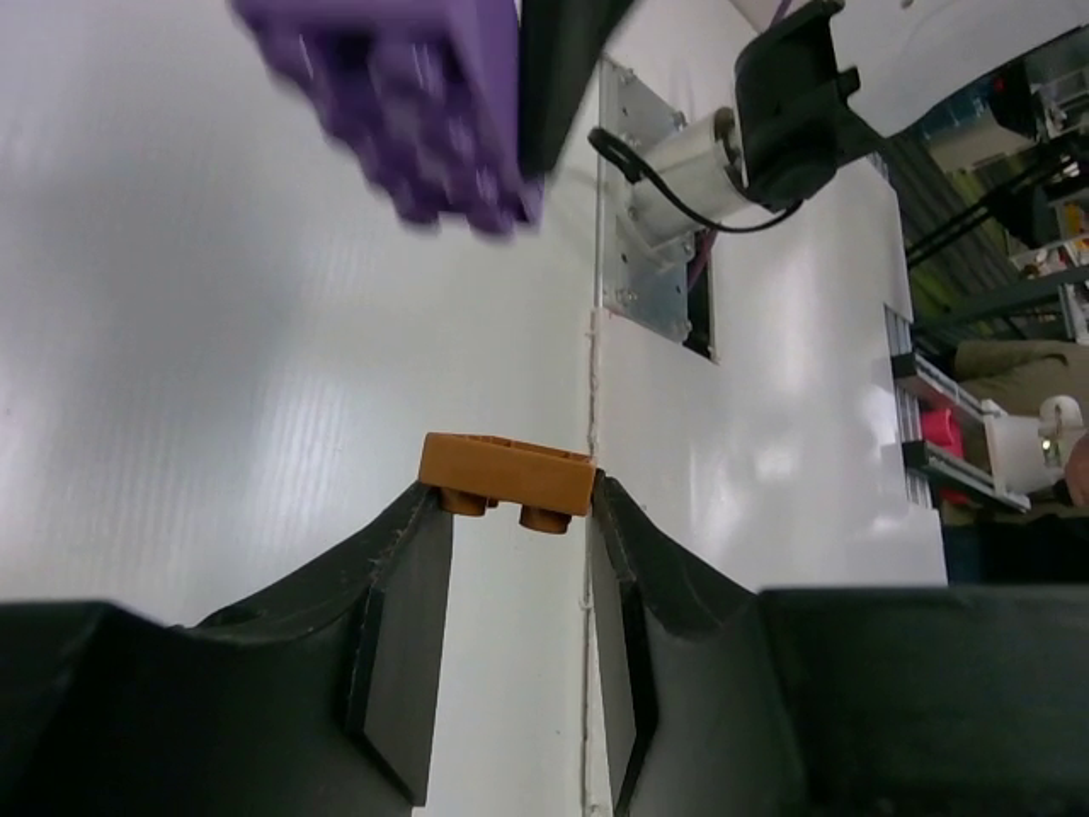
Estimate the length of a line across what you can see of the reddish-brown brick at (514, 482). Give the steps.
Real size: about 3.1 cm
Edge pixels: (421, 464), (589, 498)
Apparent size = sqrt((589 - 421)^2 + (498 - 464)^2) = 171 px
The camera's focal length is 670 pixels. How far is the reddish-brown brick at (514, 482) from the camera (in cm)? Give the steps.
Depth = focal length * real size / apparent size = 670 * 3.1 / 171 = 12.1 cm
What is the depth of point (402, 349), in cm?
31.7
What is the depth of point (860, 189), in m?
0.845
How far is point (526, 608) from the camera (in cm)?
33.8
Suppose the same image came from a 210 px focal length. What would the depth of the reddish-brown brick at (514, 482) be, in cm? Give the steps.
Depth = focal length * real size / apparent size = 210 * 3.1 / 171 = 3.8 cm
